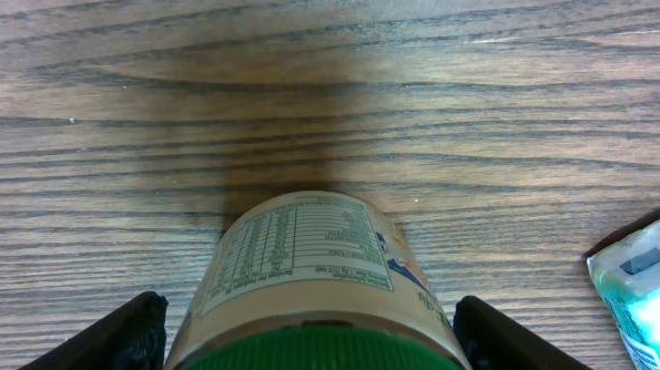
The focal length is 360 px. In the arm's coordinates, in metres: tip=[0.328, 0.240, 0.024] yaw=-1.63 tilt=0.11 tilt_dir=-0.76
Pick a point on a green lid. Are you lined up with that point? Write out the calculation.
Green lid: pixel (298, 353)
Spot straight below the gripper: (313, 253)
Error right in the image ≈ -0.005 m
Error up in the image ≈ 0.019 m, ignoring height (the point only appears below the landing spot because of the viewpoint)
Image right, in the arm's axes = (cos(yaw), sin(yaw)) = (cos(-1.63), sin(-1.63)) = (-0.059, -0.998)
Image up, in the arm's axes = (-sin(yaw), cos(yaw)) = (0.998, -0.059)
Move = error right × image right + error up × image up = -0.005 × (-0.059, -0.998) + 0.019 × (0.998, -0.059) = (0.019, 0.004) m
New position = tip + move = (0.328, 0.240) + (0.019, 0.004) = (0.347, 0.244) m
Length of the move = √(0.019² + 0.004²) = 0.019 m
Lined up (within 0.02 m)? 0.019 < 0.02, so yes
